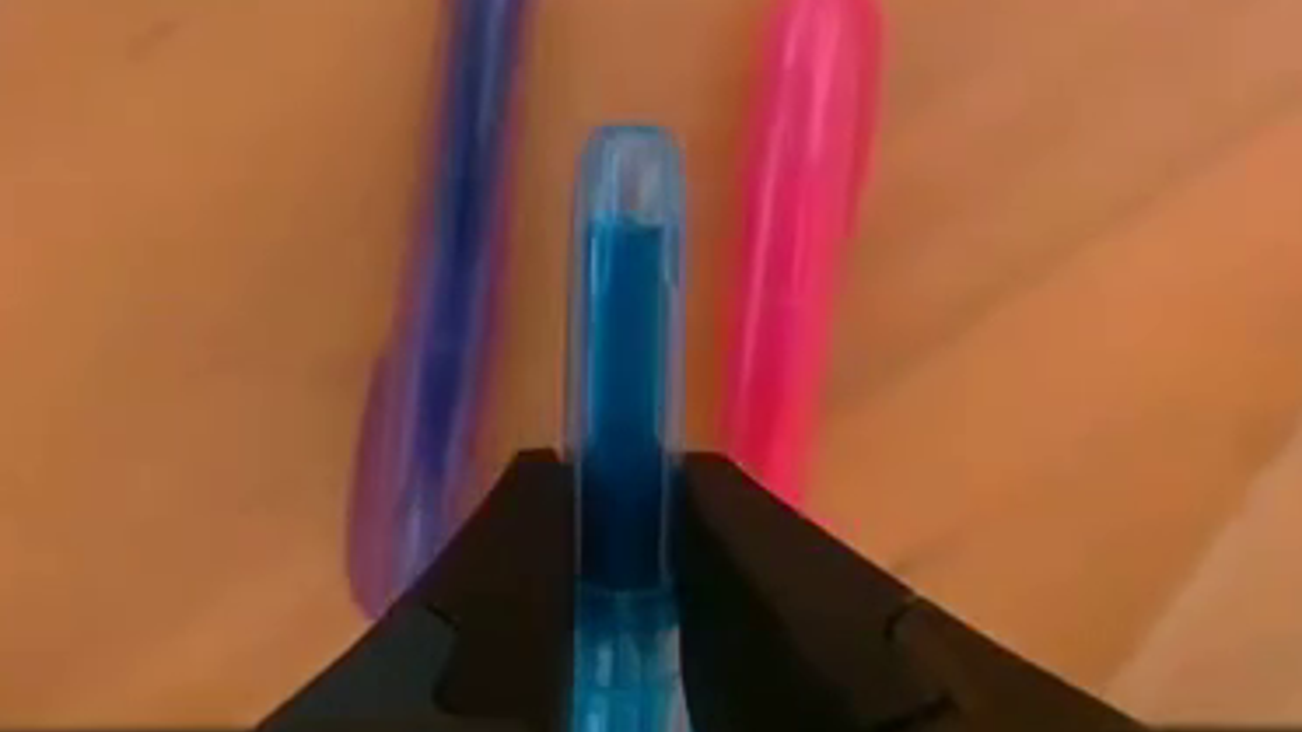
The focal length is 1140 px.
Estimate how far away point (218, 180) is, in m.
0.139
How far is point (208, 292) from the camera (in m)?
0.142
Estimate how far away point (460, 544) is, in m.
0.085
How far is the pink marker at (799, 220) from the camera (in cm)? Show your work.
Real size ~ 1.3 cm
Opposite edges: (742, 209), (852, 231)
Apparent size = sqrt((852 - 742)**2 + (231 - 209)**2) = 112 px
Distance = focal length * real size / apparent size = 1140 * 1.3 / 112 = 13.2 cm
